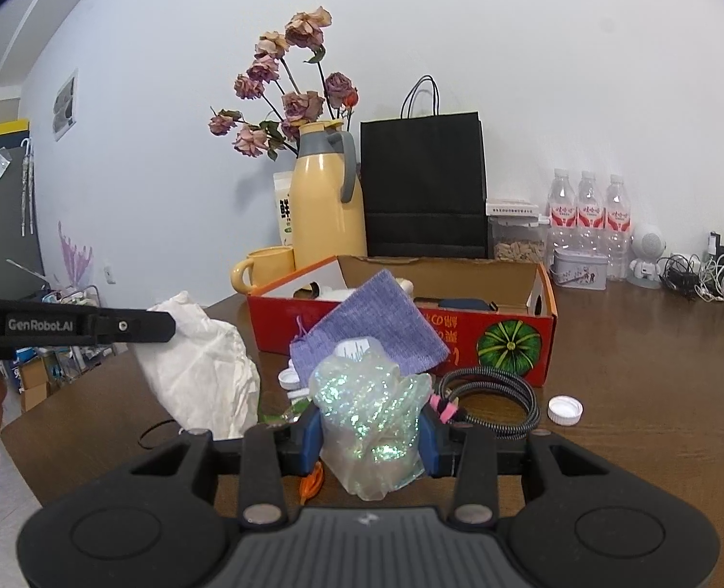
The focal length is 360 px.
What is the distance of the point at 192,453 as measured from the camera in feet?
0.238

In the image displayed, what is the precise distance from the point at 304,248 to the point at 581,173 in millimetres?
599

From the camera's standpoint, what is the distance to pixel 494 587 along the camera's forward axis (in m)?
0.034

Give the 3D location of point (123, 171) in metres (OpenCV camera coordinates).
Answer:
(-0.981, -0.527, 1.185)

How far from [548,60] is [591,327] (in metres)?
0.593

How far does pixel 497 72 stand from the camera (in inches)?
25.11

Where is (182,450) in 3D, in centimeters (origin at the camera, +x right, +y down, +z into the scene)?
(-4.6, 3.8, 7.6)

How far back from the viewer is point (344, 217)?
2.054 ft

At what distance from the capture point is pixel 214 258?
3.595 ft

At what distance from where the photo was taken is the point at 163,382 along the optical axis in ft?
0.529

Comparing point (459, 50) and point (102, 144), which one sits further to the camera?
point (102, 144)

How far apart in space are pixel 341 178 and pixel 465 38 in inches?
18.31

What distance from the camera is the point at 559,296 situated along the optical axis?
54.7 centimetres

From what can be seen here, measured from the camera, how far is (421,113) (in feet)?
2.404

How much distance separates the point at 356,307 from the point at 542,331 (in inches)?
6.68

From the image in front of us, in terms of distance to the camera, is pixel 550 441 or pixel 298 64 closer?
pixel 550 441

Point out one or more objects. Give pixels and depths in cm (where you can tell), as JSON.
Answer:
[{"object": "white bottle cap", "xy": [565, 410], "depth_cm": 24.3}, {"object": "iridescent crumpled plastic wrapper", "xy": [369, 410], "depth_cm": 12.0}, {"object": "black paper bag", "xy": [424, 188], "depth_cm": 68.1}, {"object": "braided cable coil", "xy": [494, 398]}, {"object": "white crumpled tissue", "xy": [200, 362], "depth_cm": 17.5}, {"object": "purple knitted cloth", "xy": [383, 321], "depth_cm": 32.9}]

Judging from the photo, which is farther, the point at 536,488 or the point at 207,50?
the point at 207,50
